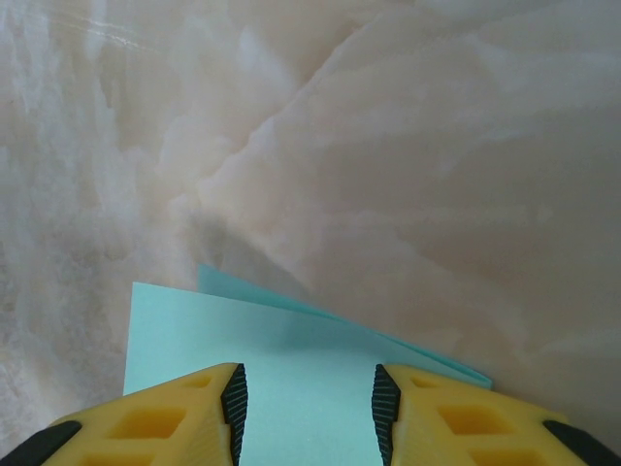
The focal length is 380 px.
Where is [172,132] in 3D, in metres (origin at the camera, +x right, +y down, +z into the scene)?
(-0.047, -0.035, 0.128)

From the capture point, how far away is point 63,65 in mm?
167

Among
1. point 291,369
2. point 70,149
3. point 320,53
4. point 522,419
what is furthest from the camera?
point 70,149

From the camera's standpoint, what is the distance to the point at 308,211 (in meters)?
0.100

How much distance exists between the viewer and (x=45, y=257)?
0.693 ft

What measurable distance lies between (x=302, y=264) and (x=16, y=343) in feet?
0.889

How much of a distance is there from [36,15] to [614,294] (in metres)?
0.238

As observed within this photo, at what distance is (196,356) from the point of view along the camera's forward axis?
13.8 centimetres

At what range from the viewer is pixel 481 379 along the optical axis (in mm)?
79

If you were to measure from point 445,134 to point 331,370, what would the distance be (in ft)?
0.216

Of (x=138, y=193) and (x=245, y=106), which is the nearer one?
(x=245, y=106)

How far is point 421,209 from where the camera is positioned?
0.269ft

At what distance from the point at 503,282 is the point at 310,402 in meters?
0.064

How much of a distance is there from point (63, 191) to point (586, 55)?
207 millimetres

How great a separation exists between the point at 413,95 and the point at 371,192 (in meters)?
0.023

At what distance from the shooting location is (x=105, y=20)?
14.2cm

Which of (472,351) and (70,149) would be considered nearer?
(472,351)

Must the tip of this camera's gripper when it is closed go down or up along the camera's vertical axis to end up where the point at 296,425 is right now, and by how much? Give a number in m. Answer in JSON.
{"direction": "down", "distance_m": 0.021}

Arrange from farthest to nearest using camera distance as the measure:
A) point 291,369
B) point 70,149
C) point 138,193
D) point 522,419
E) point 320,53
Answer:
point 70,149 → point 138,193 → point 291,369 → point 320,53 → point 522,419

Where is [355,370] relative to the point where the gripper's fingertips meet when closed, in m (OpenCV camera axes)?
(0.011, -0.001, 0.005)

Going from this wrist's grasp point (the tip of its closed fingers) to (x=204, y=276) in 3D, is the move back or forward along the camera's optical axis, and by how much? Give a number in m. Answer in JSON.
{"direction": "forward", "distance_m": 0.035}

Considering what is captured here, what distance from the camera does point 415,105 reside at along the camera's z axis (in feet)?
0.260

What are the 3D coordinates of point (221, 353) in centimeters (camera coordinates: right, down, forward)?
(-3.0, 4.0, 12.9)

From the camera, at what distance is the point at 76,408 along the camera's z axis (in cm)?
21.6

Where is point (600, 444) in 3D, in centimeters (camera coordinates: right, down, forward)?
(4.4, 3.1, 5.7)

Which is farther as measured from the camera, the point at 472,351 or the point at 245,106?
the point at 245,106

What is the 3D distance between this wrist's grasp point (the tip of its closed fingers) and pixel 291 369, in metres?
0.019
